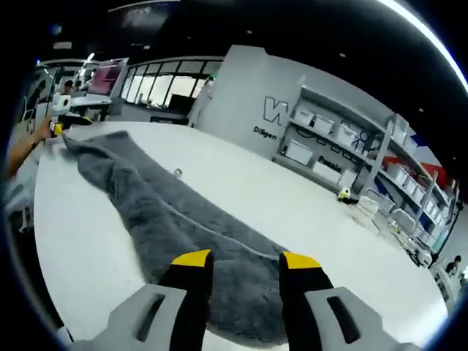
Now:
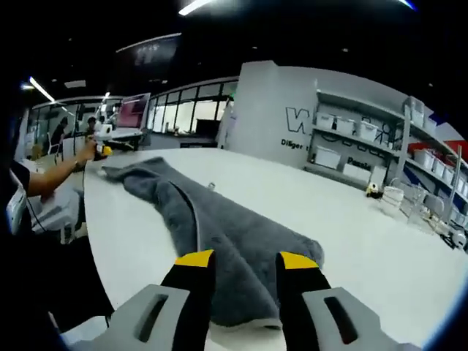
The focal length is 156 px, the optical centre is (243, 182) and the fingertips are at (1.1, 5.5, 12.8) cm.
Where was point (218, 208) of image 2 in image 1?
[185, 204]
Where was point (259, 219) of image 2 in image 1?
[232, 222]
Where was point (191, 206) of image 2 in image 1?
[154, 199]
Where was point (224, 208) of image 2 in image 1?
[192, 204]
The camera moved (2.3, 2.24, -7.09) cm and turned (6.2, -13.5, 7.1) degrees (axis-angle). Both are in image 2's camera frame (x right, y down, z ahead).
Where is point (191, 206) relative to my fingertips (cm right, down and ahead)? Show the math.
Match in image 1: (154, 199)
Lens distortion: too large to triangulate
Estimated depth ≈ 28.2 cm
Right of the camera ≈ -9.9 cm
Down from the camera ≈ 4.5 cm
From the fingertips = (right, down, depth) − fingertips = (-9.9, 4.5, 28.2) − (1.1, 5.5, 12.8) = (-11.0, -1.0, 15.4) cm
Is that point where the fingertips would close? no
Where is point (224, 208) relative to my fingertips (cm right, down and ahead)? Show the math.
Match in image 1: (192, 204)
Lens distortion: too large to triangulate
Estimated depth ≈ 35.5 cm
Right of the camera ≈ -4.5 cm
Down from the camera ≈ 5.8 cm
From the fingertips = (right, down, depth) − fingertips = (-4.5, 5.8, 35.5) − (1.1, 5.5, 12.8) = (-5.6, 0.3, 22.7) cm
Is that point where the fingertips would close? no
